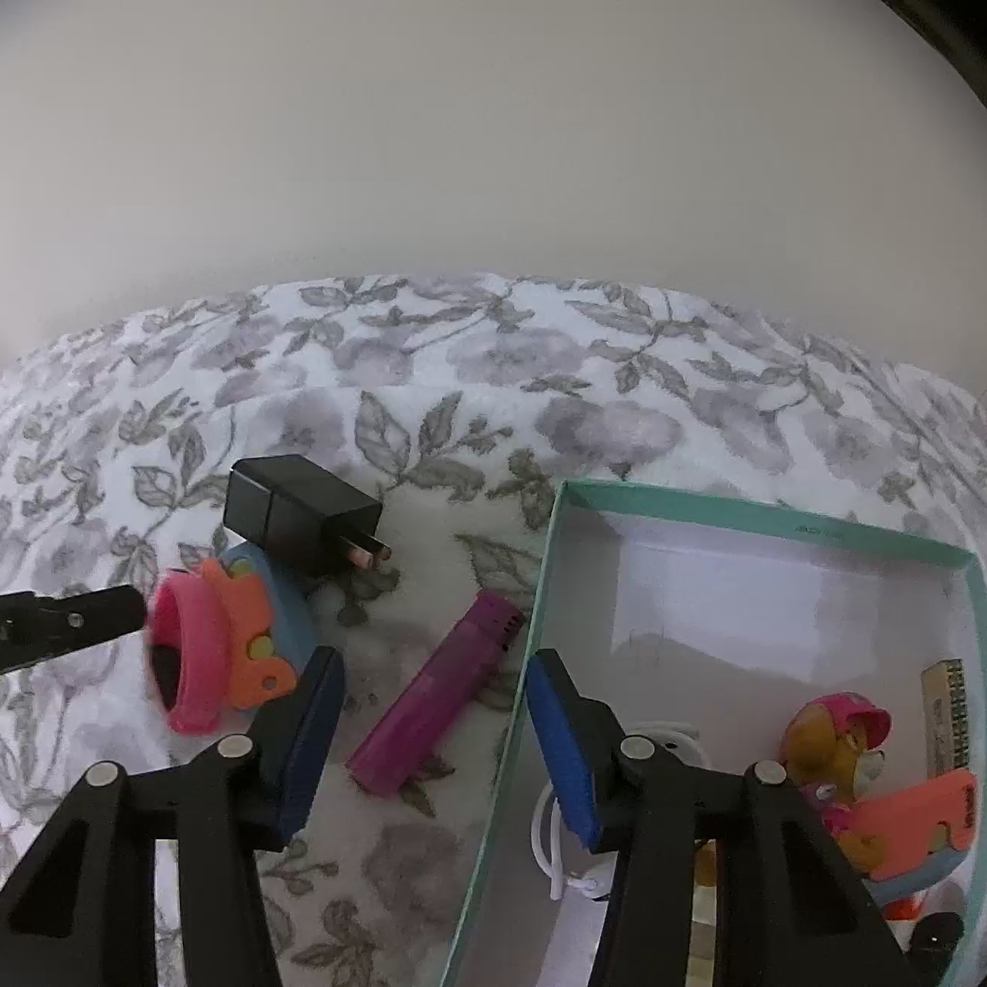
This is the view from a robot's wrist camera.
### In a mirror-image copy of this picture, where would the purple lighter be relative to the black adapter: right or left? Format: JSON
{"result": "left"}

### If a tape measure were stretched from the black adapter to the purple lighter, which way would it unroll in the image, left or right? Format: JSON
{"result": "right"}

